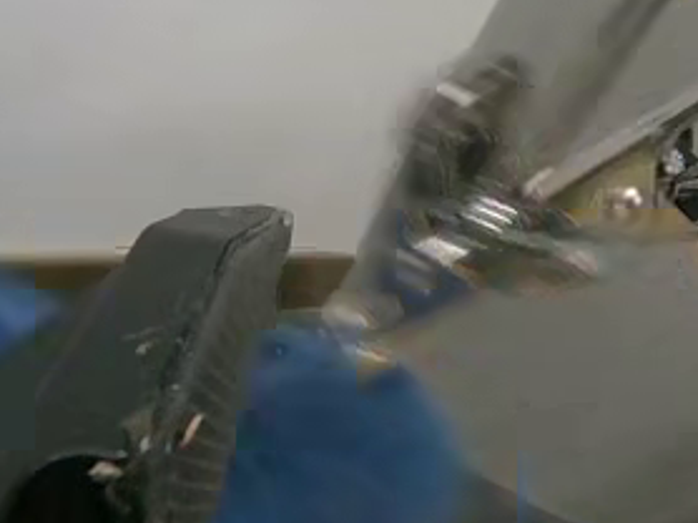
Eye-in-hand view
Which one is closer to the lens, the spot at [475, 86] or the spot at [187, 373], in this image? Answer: spot at [187, 373]
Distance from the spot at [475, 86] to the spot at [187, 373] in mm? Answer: 127
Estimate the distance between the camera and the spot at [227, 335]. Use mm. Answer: 79
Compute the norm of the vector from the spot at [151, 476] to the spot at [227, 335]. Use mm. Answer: 16
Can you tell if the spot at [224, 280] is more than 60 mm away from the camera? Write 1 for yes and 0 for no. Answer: 1
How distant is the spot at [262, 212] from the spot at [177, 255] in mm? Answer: 14
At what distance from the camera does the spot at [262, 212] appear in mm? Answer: 96
